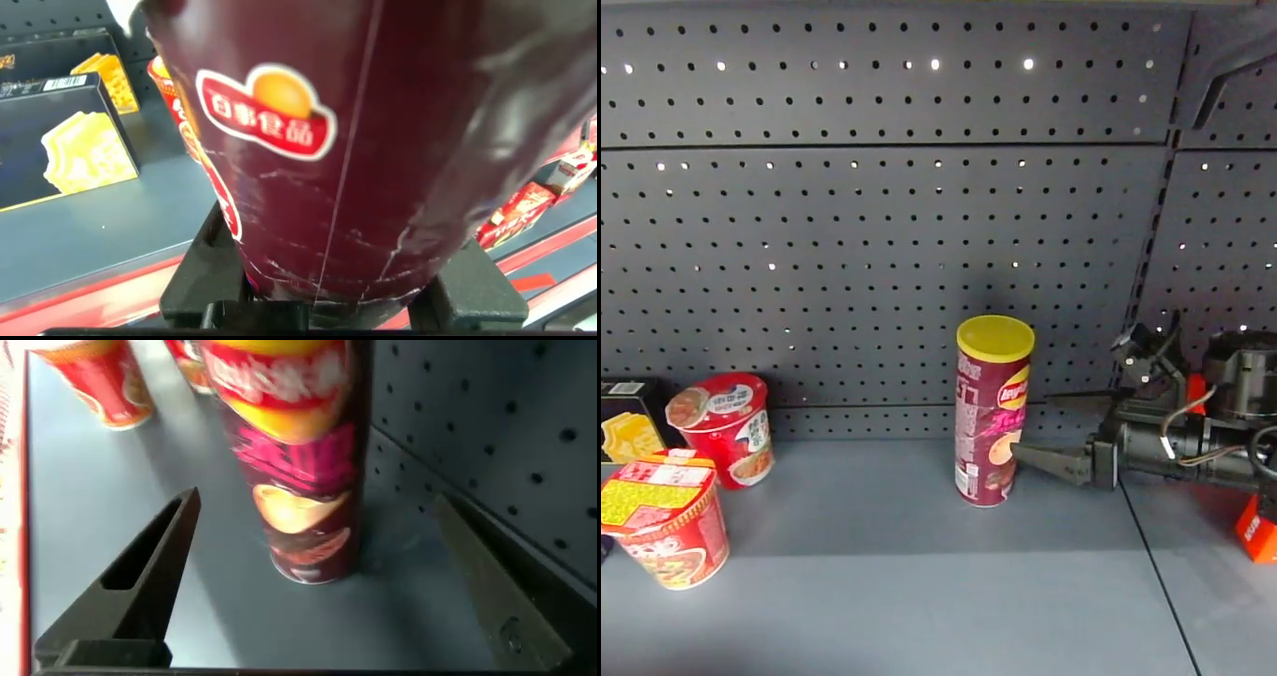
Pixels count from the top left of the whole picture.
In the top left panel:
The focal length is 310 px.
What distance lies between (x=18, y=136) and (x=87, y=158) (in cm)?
5.0

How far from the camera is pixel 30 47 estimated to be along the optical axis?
0.323m

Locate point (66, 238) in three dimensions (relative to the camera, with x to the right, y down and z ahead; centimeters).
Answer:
(-20.3, 5.8, 26.1)

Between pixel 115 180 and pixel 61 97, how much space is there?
0.304ft

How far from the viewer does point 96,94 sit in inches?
9.86

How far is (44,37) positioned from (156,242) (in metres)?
0.268

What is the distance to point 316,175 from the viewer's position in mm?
43

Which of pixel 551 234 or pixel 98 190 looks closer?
pixel 98 190

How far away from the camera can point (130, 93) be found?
39.3 cm

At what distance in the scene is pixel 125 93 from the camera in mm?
389

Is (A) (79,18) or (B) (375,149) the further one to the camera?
(A) (79,18)

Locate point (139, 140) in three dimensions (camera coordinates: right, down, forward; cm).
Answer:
(-19.2, -3.8, 36.4)

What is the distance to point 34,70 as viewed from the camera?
1.099ft

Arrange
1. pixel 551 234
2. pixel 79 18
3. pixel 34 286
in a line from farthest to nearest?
pixel 551 234, pixel 79 18, pixel 34 286

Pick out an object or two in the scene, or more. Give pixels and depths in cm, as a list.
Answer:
- dark box [65, 148]: 26.6 cm

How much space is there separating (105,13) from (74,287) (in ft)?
1.038

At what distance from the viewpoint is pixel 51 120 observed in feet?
0.817

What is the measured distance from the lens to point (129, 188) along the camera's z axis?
30.6cm
